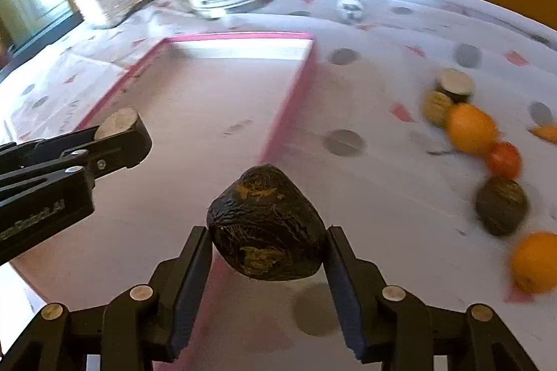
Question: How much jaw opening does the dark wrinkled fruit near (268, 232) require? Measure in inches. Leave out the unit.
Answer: 1.7

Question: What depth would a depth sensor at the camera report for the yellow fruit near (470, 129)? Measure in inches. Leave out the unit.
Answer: 7.4

